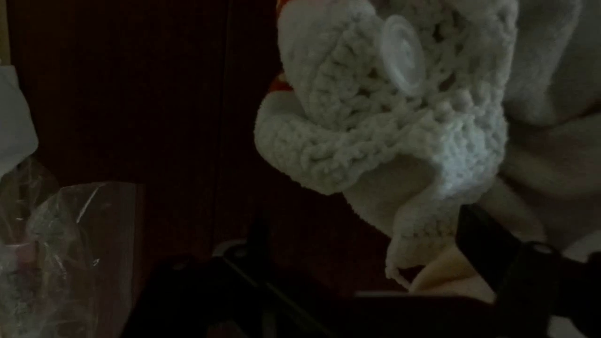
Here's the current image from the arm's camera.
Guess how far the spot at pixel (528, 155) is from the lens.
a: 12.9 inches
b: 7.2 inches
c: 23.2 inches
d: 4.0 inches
b
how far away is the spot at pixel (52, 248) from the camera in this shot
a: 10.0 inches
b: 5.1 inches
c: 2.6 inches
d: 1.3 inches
a
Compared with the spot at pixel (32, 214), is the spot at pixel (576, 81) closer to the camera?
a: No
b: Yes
b
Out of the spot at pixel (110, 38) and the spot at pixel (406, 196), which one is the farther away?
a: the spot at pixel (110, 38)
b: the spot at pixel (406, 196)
a
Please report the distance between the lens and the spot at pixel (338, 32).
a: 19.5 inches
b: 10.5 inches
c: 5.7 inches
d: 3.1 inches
c
